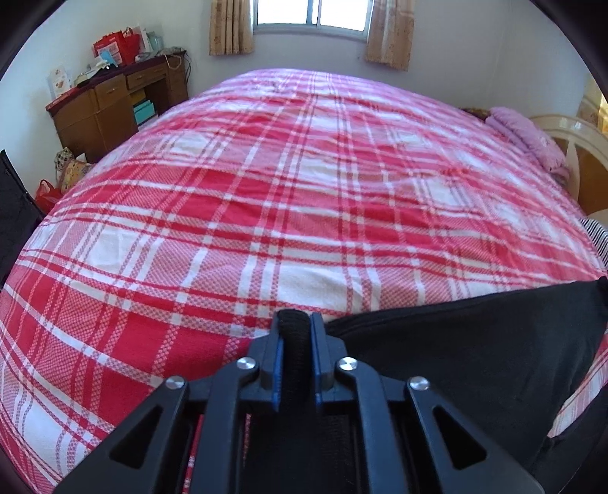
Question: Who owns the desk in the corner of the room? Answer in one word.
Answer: Unknown

Question: How far back from the lens is the surface at x=482, y=316? Report lengths in cm.
Answer: 14.0 cm.

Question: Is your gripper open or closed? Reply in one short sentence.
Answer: My gripper is partly open, with dark fabric between its fingers.

Question: Straight-line distance, the black fabric pants at x=475, y=342 to the surface at x=191, y=228? Report lengths in cm.
Answer: 23.7 cm.

Question: distance camera the black fabric pants at x=475, y=342
Report lengths in cm.
Answer: 12.7 cm.

Question: Work out how far the surface at x=250, y=254 is from the camera's viewpoint. Report lengths in cm.
Answer: 16.4 cm.

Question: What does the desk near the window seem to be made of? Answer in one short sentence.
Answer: The desk seems to be made of wood.

